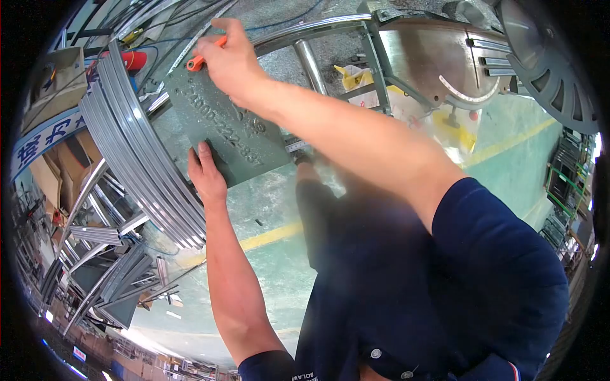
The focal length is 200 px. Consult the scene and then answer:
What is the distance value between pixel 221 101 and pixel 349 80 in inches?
10.24

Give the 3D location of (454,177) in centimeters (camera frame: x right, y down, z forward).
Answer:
(18.0, -2.8, 19.2)

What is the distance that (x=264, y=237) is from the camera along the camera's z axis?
1.489 m

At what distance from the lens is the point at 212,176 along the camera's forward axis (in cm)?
33.2

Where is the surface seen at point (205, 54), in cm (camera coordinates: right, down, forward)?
(-12.8, -18.0, 16.6)

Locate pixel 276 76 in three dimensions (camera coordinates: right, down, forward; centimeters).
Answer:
(-17.6, -66.9, 90.2)

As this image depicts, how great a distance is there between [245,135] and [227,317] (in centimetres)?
32.0

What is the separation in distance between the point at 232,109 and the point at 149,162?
10.20 inches

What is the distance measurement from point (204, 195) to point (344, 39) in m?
0.439

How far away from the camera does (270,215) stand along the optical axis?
1398mm

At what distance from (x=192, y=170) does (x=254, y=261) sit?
4.760ft

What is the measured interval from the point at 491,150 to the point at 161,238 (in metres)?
3.399

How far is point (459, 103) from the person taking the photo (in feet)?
1.248

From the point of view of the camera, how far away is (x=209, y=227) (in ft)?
1.110

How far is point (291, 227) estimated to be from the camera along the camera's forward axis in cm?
155.9

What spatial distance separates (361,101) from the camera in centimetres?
93.4

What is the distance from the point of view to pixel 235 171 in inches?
14.25

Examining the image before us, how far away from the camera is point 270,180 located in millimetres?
1267
